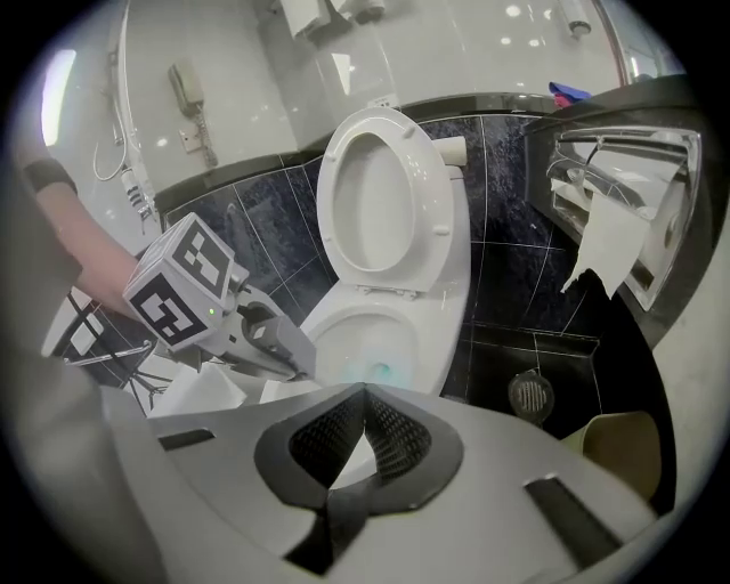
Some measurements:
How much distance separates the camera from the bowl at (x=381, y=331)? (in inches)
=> It's about 20 in away.
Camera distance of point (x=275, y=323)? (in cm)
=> Roughly 18 cm.
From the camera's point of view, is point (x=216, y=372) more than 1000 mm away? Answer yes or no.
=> No
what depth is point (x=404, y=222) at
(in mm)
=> Roughly 374 mm.
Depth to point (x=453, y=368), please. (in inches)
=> I'd estimate 26 in.
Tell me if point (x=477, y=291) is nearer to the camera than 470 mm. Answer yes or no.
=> No
